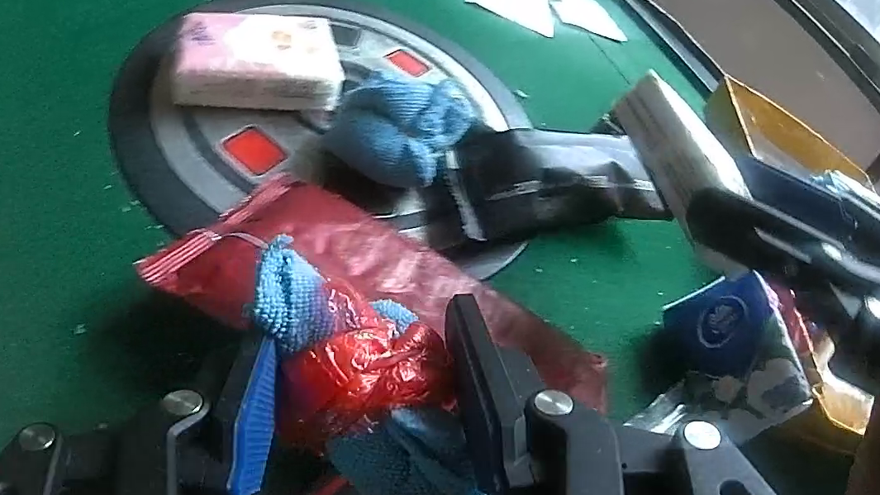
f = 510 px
**If you cut the photo in half but wanted to keep the part of the red foil bag located at [210, 265], which half would you throw away, left or right?**
right

**Of the right or left border of the picture, which does the red foil bag located at [210, 265] sit away from?**
right

